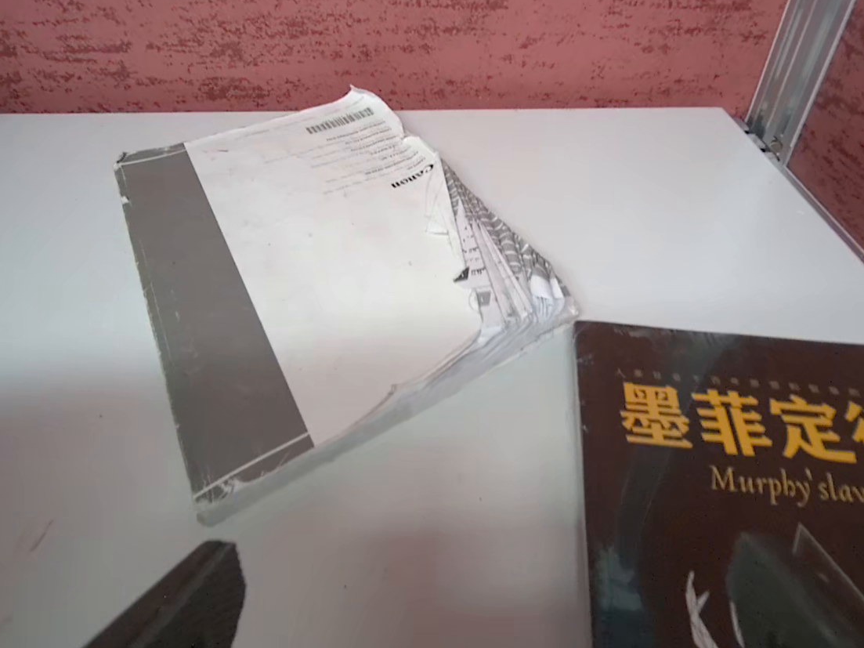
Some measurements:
Operator: Find: distance between gripper tips and the dark book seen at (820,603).
Robot: 5.2 cm
